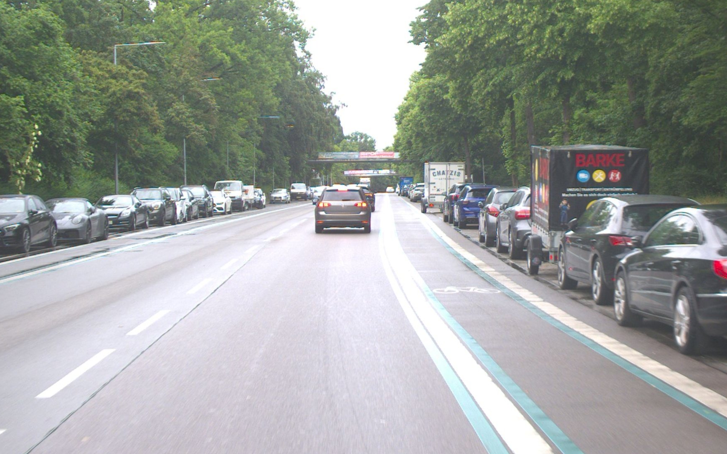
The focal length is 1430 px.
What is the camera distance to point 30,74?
46367 millimetres

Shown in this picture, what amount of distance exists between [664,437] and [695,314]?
15.0 ft

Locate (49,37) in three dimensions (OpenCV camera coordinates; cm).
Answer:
(-1034, -622, 4707)

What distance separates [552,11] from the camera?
45.5 m

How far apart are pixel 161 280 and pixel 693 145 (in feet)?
112

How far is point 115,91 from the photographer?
6340 centimetres

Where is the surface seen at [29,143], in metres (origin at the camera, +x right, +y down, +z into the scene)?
(-10.75, -2.66, 46.10)

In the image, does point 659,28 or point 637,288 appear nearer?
point 637,288

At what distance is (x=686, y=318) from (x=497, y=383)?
2.96 m

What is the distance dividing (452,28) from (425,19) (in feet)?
3.56

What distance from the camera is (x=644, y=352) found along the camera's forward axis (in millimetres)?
13431

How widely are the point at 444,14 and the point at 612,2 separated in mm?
11975

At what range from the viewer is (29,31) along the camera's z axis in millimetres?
46680

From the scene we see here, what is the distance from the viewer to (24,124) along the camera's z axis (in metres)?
44.4

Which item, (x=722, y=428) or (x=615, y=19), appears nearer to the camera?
(x=722, y=428)

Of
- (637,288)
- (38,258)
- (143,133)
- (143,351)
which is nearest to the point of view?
(143,351)

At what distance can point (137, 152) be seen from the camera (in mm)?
67042

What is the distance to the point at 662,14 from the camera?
4324cm

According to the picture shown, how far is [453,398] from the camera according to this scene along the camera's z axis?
34.8 ft

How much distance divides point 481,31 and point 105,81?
15627 mm

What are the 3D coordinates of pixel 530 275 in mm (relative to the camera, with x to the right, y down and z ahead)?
(2818, 809, 24189)

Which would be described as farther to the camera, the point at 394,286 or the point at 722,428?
the point at 394,286

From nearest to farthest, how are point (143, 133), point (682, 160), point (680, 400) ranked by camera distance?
point (680, 400), point (682, 160), point (143, 133)
